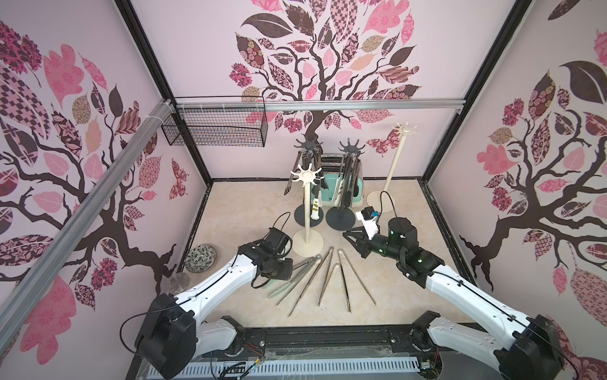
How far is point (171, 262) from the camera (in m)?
0.94
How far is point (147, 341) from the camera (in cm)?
42.0
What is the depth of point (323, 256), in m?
0.95
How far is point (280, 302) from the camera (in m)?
0.84
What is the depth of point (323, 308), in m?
0.83
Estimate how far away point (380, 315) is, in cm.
81.7
